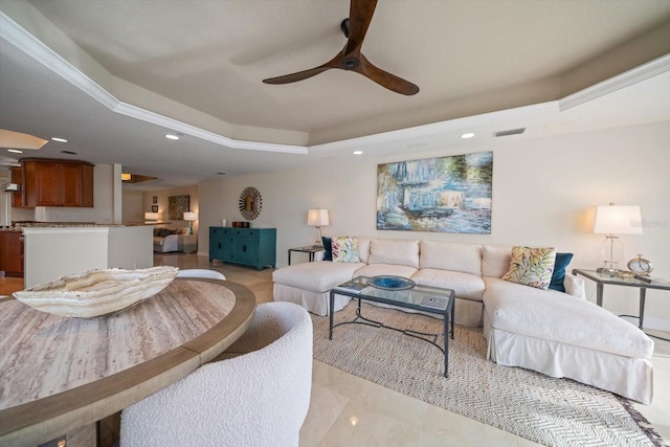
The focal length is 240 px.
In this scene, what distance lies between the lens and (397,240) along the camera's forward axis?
3.65 meters

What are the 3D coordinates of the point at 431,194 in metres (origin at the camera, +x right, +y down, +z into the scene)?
(1.42, -0.43, 3.48)

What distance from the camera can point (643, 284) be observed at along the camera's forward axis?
207 centimetres

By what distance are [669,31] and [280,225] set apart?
16.7ft

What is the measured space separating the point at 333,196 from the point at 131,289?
3.65 m

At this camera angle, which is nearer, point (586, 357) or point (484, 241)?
point (586, 357)

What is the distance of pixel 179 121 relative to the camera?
2.71 meters

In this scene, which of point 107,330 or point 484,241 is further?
point 484,241

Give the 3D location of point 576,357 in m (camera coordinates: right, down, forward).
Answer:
(1.66, 0.92, 1.64)

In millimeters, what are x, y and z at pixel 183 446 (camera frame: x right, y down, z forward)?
(-421, 621, 662)

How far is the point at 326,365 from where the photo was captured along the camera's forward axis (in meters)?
1.84

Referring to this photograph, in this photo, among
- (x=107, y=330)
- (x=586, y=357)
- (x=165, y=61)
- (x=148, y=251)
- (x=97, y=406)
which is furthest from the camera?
(x=148, y=251)

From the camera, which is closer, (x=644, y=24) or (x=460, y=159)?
(x=644, y=24)

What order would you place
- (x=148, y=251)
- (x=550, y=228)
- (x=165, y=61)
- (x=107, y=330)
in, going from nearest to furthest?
(x=107, y=330)
(x=165, y=61)
(x=550, y=228)
(x=148, y=251)

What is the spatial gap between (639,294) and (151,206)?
11697 mm

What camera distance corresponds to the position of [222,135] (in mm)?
3277

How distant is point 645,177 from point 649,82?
1.27 m

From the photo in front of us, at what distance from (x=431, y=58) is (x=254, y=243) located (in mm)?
4214

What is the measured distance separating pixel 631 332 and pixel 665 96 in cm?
193

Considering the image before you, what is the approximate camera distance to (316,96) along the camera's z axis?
2.65 meters

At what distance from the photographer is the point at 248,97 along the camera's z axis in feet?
8.79

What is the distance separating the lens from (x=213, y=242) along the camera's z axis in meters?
5.59

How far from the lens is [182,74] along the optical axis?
7.40 feet
